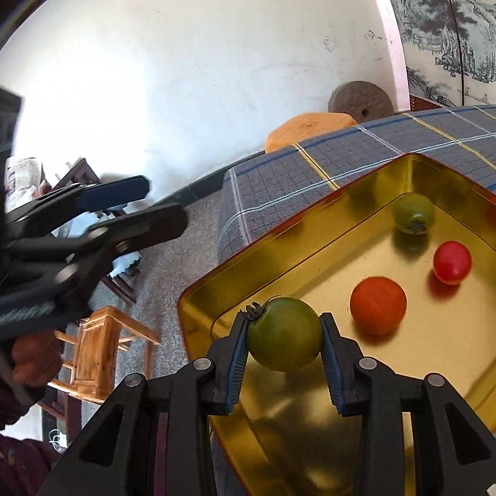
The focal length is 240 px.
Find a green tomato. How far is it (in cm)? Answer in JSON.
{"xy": [284, 334], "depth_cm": 9.6}
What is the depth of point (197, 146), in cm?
130.6
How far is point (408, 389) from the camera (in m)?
0.06
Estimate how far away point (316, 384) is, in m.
0.14
